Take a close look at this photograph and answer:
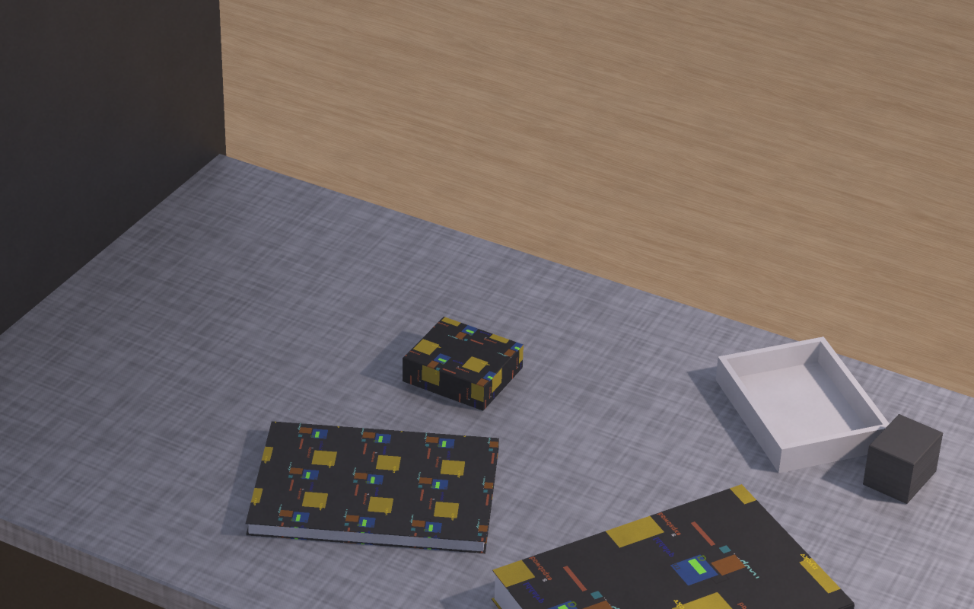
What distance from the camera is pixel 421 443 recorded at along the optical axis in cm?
204.0

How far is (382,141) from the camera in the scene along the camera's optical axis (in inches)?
161.82

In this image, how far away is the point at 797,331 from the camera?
3.687 metres

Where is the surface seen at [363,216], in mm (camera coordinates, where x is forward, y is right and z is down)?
(2349, -124, -88)

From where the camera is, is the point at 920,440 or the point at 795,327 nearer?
the point at 920,440

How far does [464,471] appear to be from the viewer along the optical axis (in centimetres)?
201.0

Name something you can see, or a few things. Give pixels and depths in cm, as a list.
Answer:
- book [374, 487]: 199.0 cm
- box [463, 363]: 211.0 cm

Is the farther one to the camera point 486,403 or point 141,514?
point 486,403

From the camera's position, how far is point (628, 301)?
2.244 m

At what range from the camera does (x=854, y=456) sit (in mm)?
2060

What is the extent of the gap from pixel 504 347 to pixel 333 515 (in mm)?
262

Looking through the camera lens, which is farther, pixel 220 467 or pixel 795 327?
pixel 795 327

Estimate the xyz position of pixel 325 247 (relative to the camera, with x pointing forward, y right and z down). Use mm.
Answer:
(2303, -158, -56)

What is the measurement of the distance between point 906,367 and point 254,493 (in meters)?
1.844

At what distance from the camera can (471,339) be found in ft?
7.018

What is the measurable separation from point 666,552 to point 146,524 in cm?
43.5

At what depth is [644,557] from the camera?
6.232ft

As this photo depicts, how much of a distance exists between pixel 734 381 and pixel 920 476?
7.53 inches
